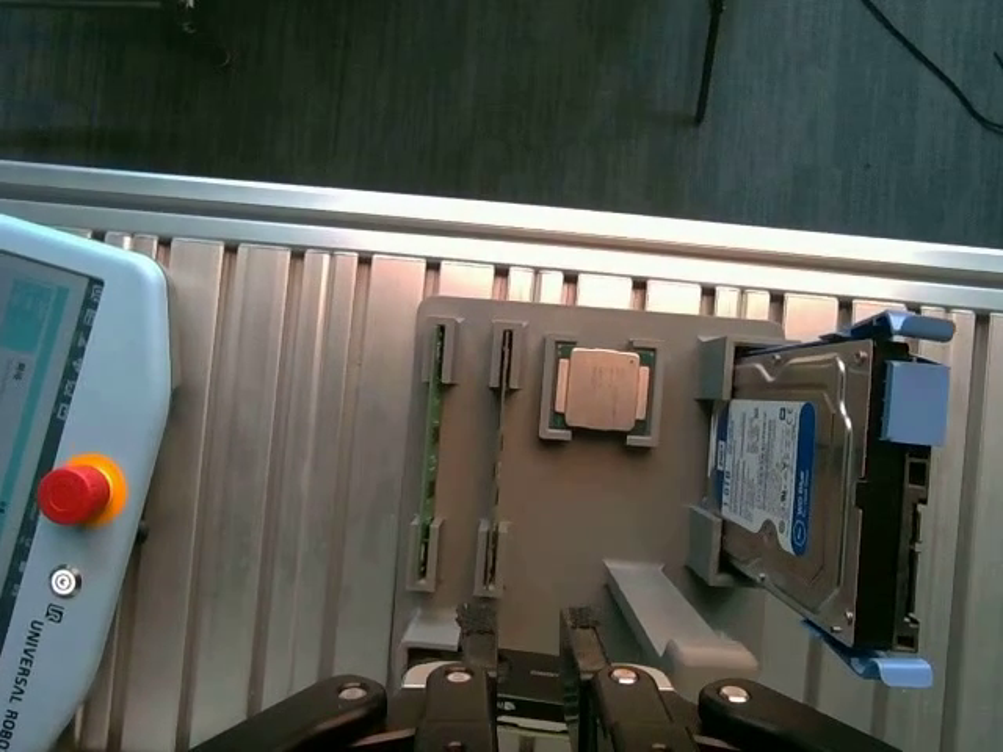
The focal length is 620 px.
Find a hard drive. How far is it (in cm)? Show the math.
Location: (784, 488)
Opposite edges: (810, 619), (825, 342)
Apparent span = √((825 - 810)² + (619 - 342)²) = 277 px
Physical span ≈ 10.1 cm
Distance from the camera = focal length × physical span / apparent span = 620 × 10.1 / 277 = 22.6 cm
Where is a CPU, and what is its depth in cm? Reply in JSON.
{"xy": [604, 390], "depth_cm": 33.4}
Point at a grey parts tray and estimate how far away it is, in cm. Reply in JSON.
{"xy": [541, 535], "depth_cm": 34.5}
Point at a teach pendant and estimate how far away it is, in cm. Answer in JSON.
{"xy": [63, 472], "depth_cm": 29.8}
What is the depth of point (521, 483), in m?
0.346
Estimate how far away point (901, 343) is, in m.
0.199
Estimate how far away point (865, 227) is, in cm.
121.5
